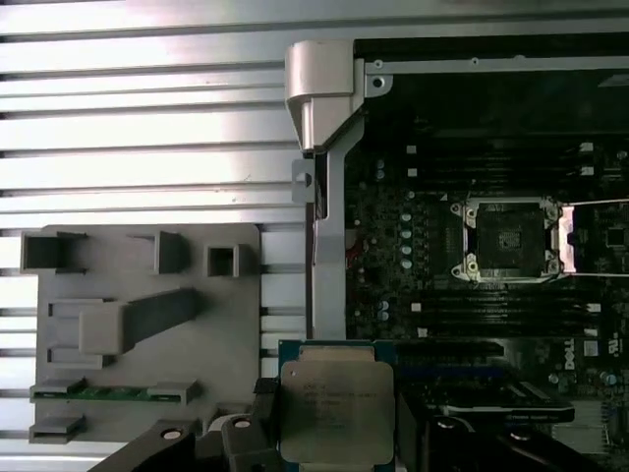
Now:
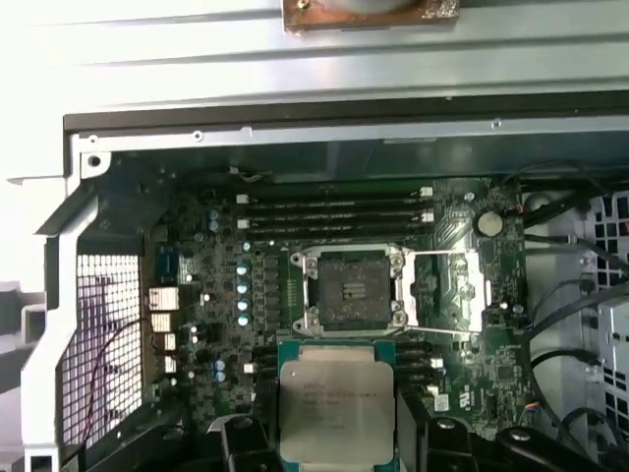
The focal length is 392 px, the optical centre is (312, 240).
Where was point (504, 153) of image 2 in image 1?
out of view
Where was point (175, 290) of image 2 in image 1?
[353, 231]
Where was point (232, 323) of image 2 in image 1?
[392, 267]
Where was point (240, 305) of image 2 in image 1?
[404, 249]
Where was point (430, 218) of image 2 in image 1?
[591, 172]
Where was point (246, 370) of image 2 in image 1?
[414, 309]
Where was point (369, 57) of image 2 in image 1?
[518, 23]
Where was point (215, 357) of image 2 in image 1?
[376, 299]
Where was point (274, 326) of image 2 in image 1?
[433, 271]
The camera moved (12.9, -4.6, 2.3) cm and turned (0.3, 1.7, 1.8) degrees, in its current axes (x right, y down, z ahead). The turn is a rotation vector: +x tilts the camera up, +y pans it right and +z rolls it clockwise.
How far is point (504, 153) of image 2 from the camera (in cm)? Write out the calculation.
Same point in image 1: out of view, so can't triangulate
Estimated depth ~ 23.8 cm
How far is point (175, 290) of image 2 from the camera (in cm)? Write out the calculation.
Same point in image 1: (353, 231)
Lens distortion: small
Corrected for the turn = (353, 231) rotated by (-0.3, -1.7, -1.8) degrees = (341, 232)
Shift in x = 341 - 175 = 166 px
Pixels from centre = 341 - 312 = 29 px
Depth = (focal length * move right - pixels from centre * move ahead) / shift = (392 * 12.9 - 29 * 2.3) / 166 = (5056.8 - 66.7) / 166 = 4990.1 / 166 = 30.1 cm
